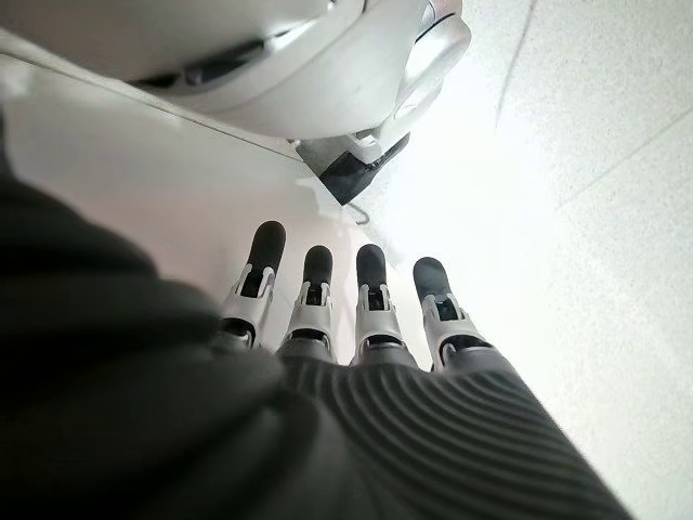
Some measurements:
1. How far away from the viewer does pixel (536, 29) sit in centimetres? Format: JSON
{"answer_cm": 45.1}
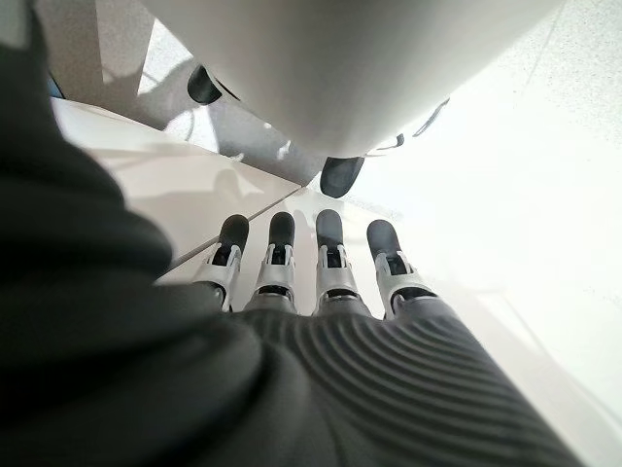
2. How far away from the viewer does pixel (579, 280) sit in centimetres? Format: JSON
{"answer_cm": 50.2}
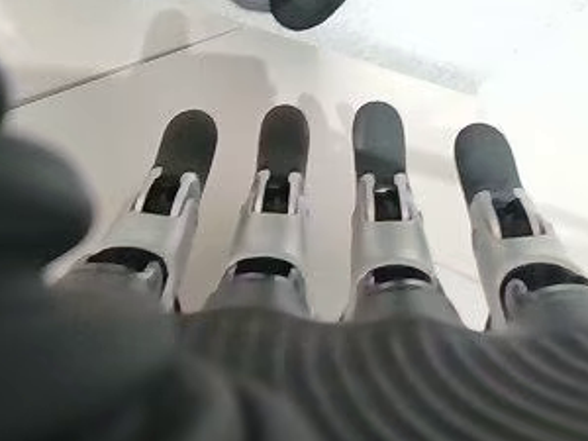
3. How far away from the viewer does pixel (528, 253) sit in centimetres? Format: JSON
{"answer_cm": 9.3}
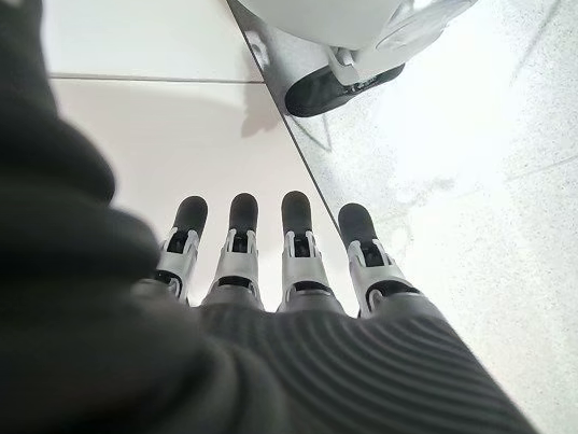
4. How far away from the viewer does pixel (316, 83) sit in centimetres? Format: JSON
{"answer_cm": 48.1}
